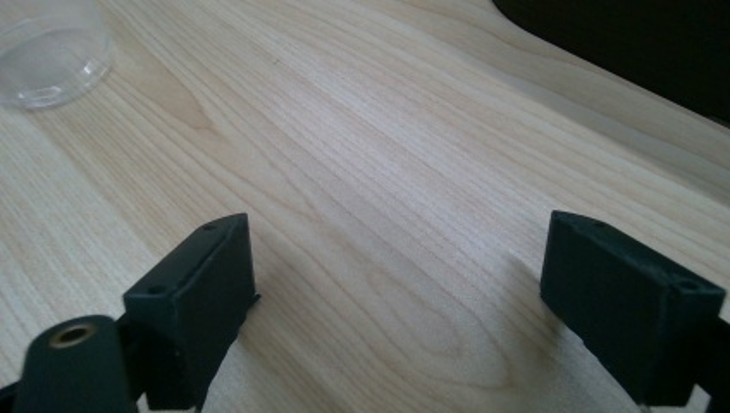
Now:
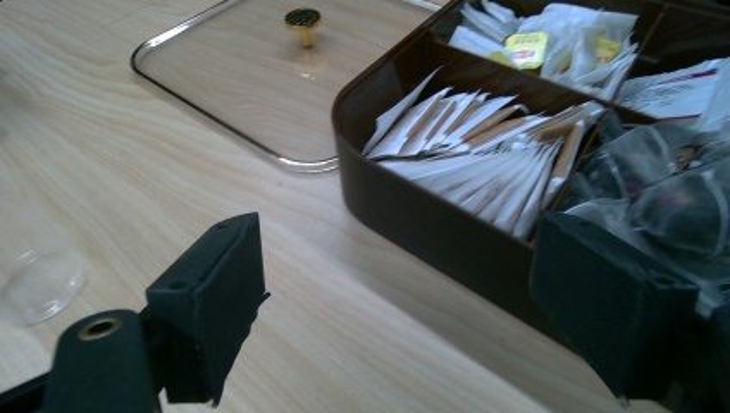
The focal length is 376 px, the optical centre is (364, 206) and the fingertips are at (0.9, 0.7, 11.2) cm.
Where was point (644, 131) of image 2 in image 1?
out of view
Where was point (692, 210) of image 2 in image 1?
out of view
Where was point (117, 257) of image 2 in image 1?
[158, 42]
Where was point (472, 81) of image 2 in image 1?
out of view
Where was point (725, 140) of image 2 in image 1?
out of view
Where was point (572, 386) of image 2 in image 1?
out of view
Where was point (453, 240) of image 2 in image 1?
out of view
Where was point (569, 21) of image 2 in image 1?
out of view
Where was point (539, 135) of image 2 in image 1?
out of view
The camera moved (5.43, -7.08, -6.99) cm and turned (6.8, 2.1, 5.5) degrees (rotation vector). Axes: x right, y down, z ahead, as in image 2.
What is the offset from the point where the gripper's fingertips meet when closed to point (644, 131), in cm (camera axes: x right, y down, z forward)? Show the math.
Same point in image 1: out of view, so can't triangulate
Depth by eye ≈ 18.5 cm
Right of the camera ≈ 14.0 cm
Down from the camera ≈ -3.7 cm
From the fingertips = (right, down, depth) − fingertips = (14.0, -3.7, 18.5) − (0.9, 0.7, 11.2) = (13.1, -4.4, 7.3) cm
Is that point where the fingertips would close? no
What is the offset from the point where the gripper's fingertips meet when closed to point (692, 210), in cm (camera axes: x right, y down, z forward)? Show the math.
Same point in image 1: out of view, so can't triangulate
Depth by eye ≈ 15.2 cm
Right of the camera = (x − centre x) × depth / focal length = (692 − 364) × 15.2 / 376 = 13.3 cm
Down from the camera = (y − centre y) × depth / focal length = (210 − 206) × 15.2 / 376 = 0.2 cm
From the fingertips = (right, down, depth) − fingertips = (13.3, 0.2, 15.2) − (0.9, 0.7, 11.2) = (12.4, -0.5, 4.0) cm
Is that point where the fingertips would close? no
